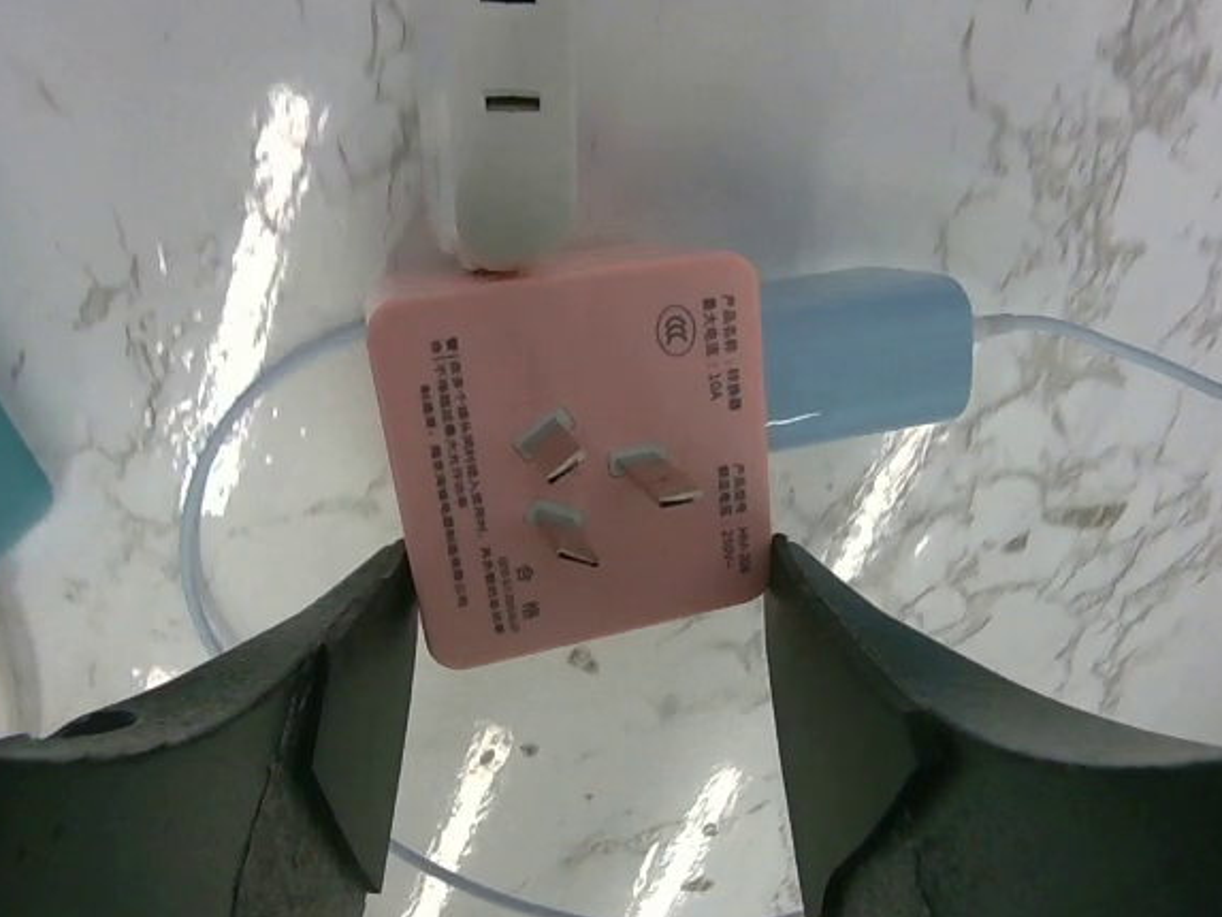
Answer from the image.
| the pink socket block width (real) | 2.2 inches |
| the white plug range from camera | 4.0 inches |
